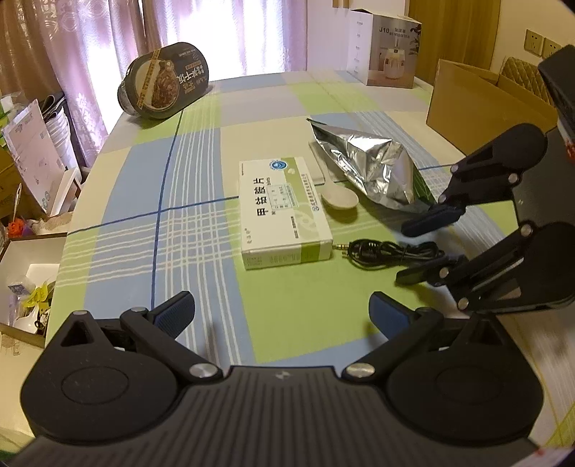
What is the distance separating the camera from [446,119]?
0.353 m

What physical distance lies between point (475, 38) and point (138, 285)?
1160 millimetres

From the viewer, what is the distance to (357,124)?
38.7 centimetres

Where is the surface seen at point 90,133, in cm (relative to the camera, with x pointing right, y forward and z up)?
(-108.0, 114.0, 53.6)

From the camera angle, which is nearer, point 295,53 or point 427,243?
point 427,243

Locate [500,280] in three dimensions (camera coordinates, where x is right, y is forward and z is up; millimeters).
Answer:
(126, 116, -30)

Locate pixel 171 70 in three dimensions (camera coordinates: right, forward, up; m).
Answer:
(-0.203, 0.393, 0.288)

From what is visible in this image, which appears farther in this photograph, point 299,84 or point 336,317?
point 299,84

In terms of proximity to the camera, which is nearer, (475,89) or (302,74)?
(475,89)

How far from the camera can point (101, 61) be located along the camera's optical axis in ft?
2.987

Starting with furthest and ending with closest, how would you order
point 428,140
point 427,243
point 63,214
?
point 63,214
point 428,140
point 427,243

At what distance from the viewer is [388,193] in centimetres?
22.9

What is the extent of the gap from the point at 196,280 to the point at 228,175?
0.139 m

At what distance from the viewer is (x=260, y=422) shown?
0.044 meters

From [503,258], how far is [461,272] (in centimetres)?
3.0

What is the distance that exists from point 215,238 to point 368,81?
518 mm

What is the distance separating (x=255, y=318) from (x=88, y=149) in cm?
158.2

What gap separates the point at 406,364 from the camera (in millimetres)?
58

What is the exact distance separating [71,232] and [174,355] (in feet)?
0.915

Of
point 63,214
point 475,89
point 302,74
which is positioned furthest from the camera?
point 63,214

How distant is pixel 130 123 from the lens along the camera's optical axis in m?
0.415

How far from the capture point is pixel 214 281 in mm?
205

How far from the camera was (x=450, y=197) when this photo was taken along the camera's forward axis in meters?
0.179
